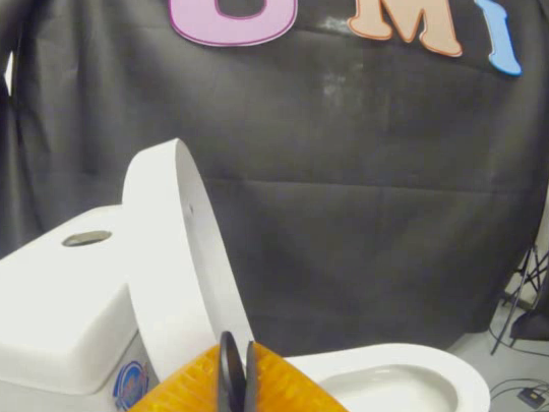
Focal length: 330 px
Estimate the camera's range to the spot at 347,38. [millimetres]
640 mm.
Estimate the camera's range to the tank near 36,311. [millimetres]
129 mm.
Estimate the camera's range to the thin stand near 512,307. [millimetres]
1031 mm.
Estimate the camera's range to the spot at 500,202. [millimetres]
803 mm.
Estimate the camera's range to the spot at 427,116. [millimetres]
718 mm.
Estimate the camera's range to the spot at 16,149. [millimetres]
492 mm.
